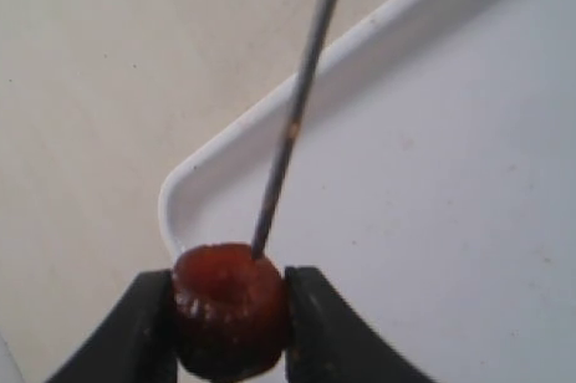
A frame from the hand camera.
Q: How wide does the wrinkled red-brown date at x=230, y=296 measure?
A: 2.0 centimeters.
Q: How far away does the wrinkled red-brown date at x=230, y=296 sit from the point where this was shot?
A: 10.6 centimeters.
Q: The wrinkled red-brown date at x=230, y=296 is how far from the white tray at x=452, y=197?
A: 12.5 centimeters.
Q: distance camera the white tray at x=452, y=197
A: 20.5 centimeters.
